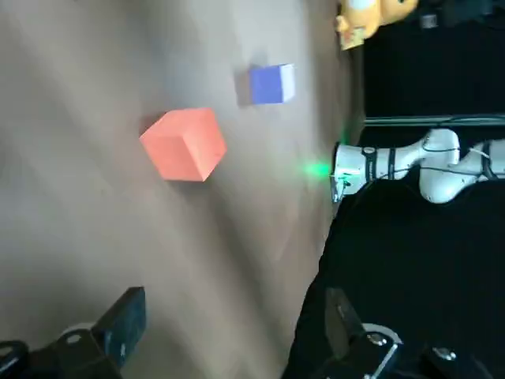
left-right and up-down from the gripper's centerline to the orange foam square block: Left 7 cm, up 8 cm
